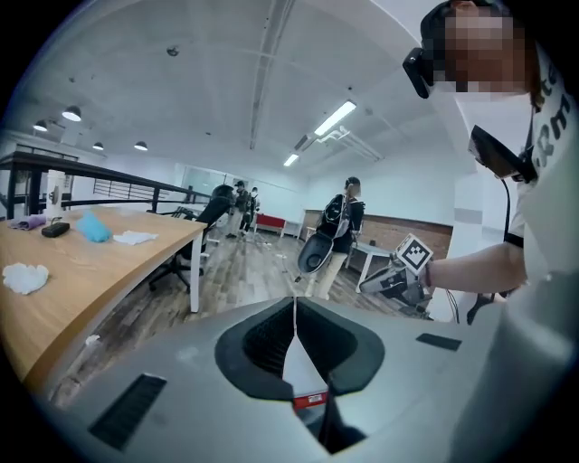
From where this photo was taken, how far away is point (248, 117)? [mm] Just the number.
3140
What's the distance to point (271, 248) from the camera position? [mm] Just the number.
3590
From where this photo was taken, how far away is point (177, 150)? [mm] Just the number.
3982
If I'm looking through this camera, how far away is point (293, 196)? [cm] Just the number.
570.7
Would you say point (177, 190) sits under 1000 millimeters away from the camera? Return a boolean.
False
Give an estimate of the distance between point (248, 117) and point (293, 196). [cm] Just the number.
338.8
